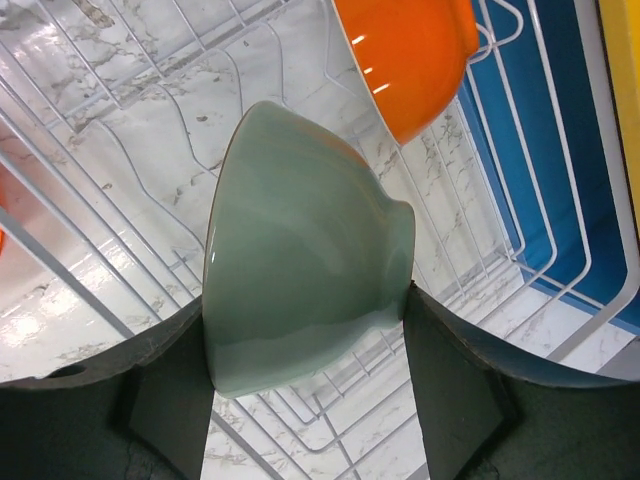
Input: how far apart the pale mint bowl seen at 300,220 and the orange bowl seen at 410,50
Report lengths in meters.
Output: About 0.120 m, straight-line.
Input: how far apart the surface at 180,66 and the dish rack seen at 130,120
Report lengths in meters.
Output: About 0.048 m, straight-line.
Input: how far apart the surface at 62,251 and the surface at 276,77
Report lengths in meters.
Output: About 0.190 m, straight-line.
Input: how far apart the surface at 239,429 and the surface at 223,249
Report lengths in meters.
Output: About 0.299 m, straight-line.
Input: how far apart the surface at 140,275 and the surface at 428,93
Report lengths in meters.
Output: About 0.228 m, straight-line.
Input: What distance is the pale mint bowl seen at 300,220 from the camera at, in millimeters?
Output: 117 mm.
